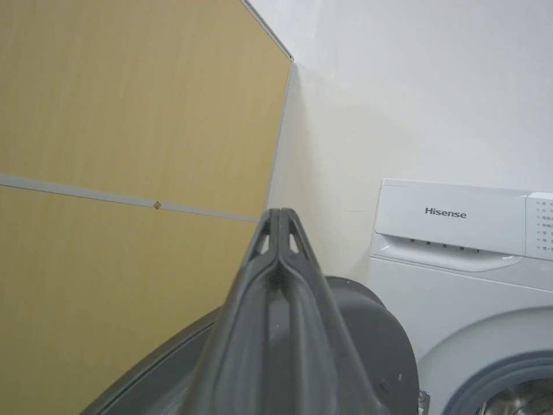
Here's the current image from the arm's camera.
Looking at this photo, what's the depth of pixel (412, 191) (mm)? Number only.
429
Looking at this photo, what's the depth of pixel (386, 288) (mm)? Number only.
427
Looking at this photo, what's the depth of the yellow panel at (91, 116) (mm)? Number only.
402
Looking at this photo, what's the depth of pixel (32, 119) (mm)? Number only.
343
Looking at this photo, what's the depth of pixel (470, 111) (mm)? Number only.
643
